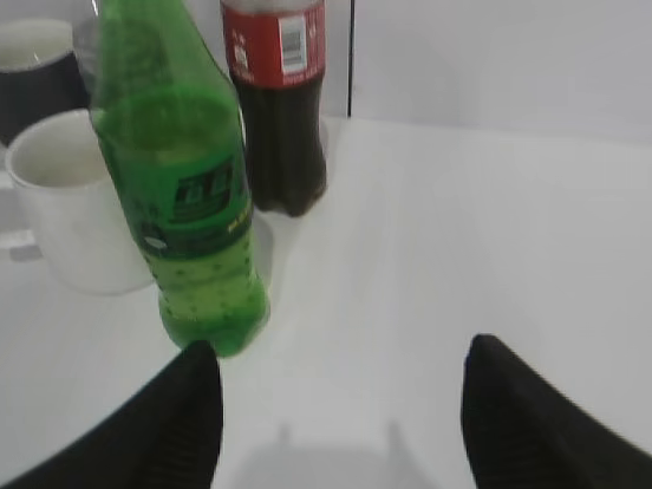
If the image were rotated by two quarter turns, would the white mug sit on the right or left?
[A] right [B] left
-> A
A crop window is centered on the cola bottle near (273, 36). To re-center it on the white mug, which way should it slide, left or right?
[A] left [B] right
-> A
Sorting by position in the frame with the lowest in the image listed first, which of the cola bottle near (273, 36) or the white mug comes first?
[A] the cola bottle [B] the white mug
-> B
